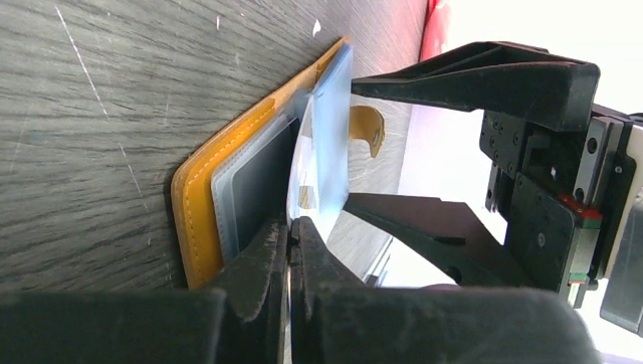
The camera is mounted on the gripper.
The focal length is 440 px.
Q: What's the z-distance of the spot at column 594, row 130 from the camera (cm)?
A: Approximately 16.5 cm.
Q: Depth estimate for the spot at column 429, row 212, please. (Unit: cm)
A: Somewhere near 24.6 cm.
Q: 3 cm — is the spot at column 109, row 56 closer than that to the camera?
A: No
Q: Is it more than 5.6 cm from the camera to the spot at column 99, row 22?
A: Yes
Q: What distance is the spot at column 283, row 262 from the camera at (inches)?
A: About 4.1 in from the camera.
